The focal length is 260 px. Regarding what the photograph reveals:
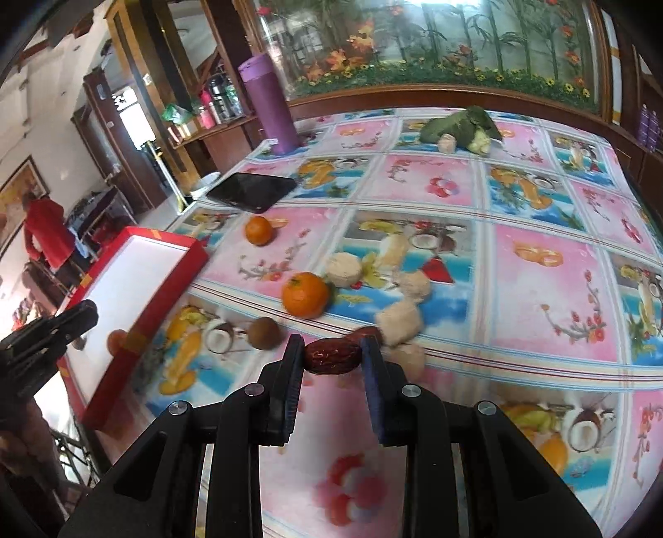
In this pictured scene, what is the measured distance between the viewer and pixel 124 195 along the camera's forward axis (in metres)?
2.716

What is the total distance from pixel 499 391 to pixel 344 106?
4.422 feet

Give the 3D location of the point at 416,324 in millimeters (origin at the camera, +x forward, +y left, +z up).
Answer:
(148, -53, -30)

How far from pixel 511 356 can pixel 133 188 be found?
14.012 ft

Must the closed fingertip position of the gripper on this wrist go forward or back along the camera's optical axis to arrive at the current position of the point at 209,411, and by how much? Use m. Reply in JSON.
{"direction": "back", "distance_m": 0.059}

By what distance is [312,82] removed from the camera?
1092mm

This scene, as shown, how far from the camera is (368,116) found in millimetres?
458

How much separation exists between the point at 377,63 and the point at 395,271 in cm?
127.2

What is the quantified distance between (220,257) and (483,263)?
0.273 metres

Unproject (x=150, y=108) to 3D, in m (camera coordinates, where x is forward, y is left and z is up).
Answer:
(1.397, 1.524, 1.429)

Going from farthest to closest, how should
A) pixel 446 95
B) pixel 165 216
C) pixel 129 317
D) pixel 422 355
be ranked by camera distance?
1. pixel 165 216
2. pixel 446 95
3. pixel 129 317
4. pixel 422 355

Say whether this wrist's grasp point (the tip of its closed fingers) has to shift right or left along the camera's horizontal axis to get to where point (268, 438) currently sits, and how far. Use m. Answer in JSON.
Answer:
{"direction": "left", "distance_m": 0.020}

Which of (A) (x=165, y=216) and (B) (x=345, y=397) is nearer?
(B) (x=345, y=397)

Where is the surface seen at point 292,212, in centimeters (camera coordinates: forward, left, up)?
(29.8, 4.5, 7.6)

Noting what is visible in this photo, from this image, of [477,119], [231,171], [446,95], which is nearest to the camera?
[477,119]

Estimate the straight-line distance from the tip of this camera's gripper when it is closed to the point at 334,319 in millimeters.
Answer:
57

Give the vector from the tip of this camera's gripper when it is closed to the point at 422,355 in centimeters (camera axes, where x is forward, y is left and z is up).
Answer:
(0.8, -5.3, -1.0)

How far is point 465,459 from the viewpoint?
57 mm

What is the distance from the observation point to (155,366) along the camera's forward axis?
0.639ft

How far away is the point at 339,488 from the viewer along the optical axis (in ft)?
0.349

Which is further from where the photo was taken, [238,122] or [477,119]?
[238,122]

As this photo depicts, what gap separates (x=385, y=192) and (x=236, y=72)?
1537mm

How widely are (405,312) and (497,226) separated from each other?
14.4 cm

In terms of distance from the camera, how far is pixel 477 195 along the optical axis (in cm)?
23.9

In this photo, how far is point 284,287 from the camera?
0.596 feet

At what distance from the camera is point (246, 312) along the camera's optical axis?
0.697ft

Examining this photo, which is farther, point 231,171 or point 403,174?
point 231,171
